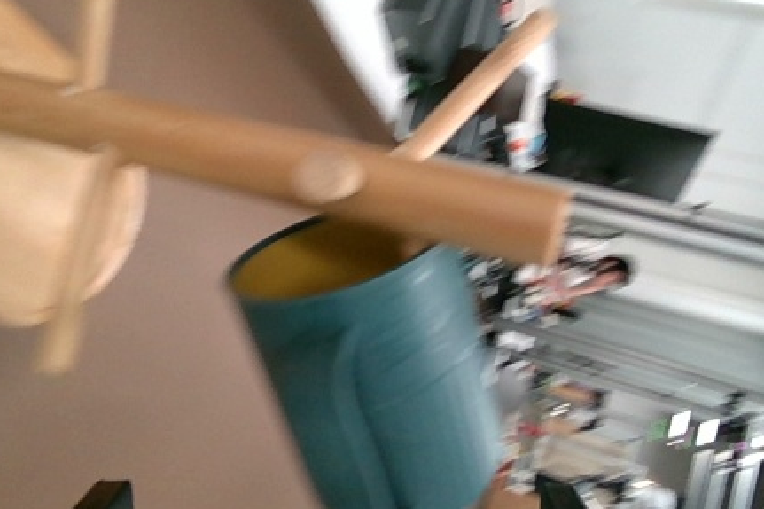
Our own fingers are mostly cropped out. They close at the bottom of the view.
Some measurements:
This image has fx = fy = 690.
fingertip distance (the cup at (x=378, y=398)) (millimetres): 47
